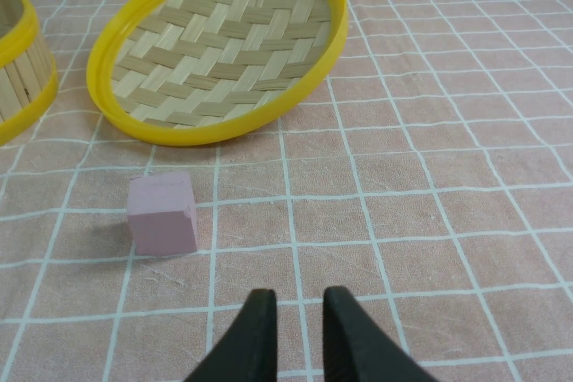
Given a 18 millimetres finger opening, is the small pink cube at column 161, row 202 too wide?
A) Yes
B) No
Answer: A)
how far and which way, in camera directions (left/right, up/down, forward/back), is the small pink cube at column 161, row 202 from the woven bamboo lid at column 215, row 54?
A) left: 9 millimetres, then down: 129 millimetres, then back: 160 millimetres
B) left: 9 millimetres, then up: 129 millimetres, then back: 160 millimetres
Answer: A)
